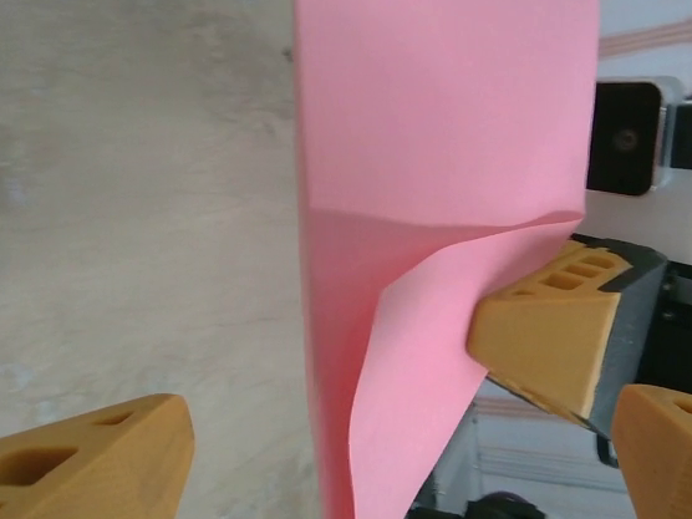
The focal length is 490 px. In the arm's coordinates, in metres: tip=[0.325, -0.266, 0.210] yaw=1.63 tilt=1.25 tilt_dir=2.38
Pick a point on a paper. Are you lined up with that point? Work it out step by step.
Paper: pixel (411, 213)
Where the gripper would land, going straight down: (352, 406)
Error right in the picture ~ 0.007 m
Error up in the picture ~ 0.041 m
Picture right, in the arm's axes = (cos(yaw), sin(yaw)) = (cos(1.63), sin(1.63)) = (-0.059, 0.998)
Picture up, in the arm's axes = (-sin(yaw), cos(yaw)) = (-0.998, -0.059)
Move = error right * picture right + error up * picture up = 0.007 * (-0.059, 0.998) + 0.041 * (-0.998, -0.059) = (-0.041, 0.005) m
Goal = tip + move = (0.325, -0.266) + (-0.041, 0.005) = (0.284, -0.261) m
Distance to move = sqrt((-0.041)**2 + 0.005**2) = 0.041 m
Lined up (within 0.02 m)? 0.041 >= 0.02, so no
